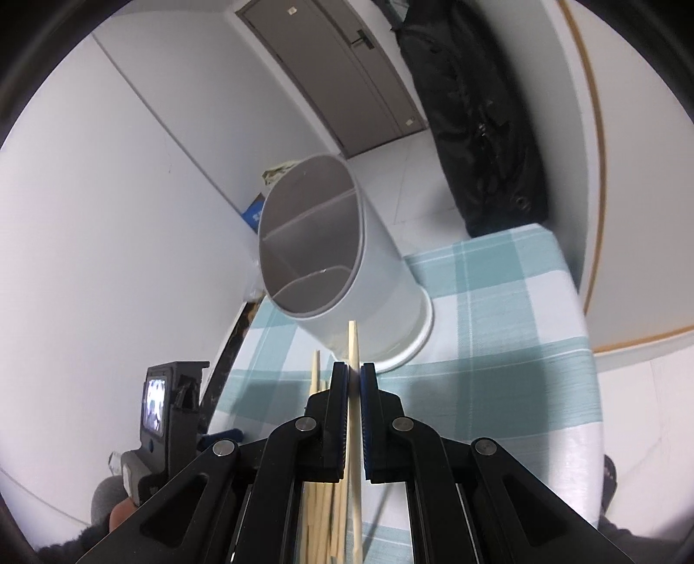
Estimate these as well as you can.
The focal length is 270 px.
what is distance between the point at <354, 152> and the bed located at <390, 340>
not found
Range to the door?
~1.681 meters
